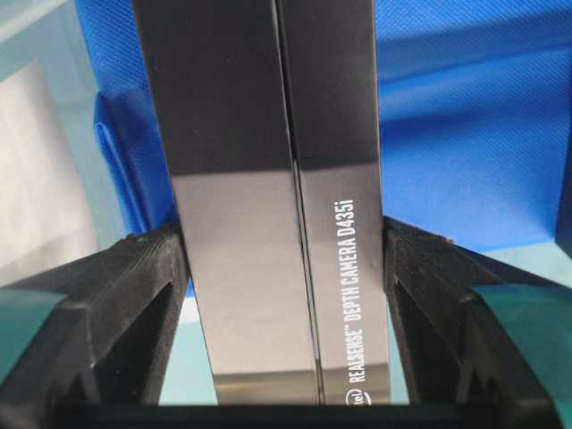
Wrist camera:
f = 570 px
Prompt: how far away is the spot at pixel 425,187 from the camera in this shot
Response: 25.2 centimetres.

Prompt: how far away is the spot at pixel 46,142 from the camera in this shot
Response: 15.5 centimetres.

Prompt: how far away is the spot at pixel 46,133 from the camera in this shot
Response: 15.6 centimetres.

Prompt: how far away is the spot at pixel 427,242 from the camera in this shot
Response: 13.4 centimetres.

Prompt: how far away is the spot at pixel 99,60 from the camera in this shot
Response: 20.0 centimetres.

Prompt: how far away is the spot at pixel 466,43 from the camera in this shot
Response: 22.6 centimetres.

